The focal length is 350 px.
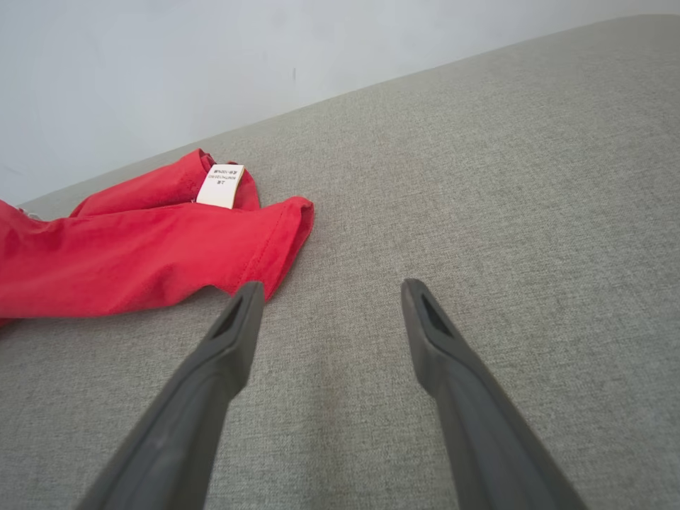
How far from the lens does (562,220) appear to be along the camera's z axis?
17.0cm

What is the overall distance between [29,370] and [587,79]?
430 mm

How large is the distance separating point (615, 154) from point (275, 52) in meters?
0.455

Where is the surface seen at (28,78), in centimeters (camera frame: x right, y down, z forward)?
(-47.5, -26.9, 50.7)

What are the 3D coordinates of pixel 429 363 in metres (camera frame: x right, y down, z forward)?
(0.021, 0.025, 0.081)

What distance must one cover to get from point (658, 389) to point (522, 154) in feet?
0.462

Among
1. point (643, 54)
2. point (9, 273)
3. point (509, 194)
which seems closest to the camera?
point (509, 194)

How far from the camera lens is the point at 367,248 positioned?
19.2 cm

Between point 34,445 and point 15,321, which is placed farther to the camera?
point 15,321

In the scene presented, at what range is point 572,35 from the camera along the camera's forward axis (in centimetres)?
33.2

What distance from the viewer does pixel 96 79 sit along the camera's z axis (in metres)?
0.511

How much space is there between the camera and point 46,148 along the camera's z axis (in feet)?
1.909

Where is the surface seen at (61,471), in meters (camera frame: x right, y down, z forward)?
(-0.136, 0.106, 0.164)

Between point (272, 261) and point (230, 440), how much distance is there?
8.5cm

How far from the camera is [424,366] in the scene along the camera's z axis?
8.4cm

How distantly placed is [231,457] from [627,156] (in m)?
0.251

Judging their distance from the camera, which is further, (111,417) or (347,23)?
(347,23)

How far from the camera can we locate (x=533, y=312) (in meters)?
0.147

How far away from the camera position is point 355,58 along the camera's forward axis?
499 millimetres

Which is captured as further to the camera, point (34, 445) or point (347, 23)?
point (347, 23)

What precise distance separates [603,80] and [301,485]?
0.322 metres

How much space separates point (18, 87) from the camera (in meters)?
0.515

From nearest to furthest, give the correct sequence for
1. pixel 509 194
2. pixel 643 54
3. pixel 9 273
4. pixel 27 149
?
pixel 509 194
pixel 9 273
pixel 643 54
pixel 27 149
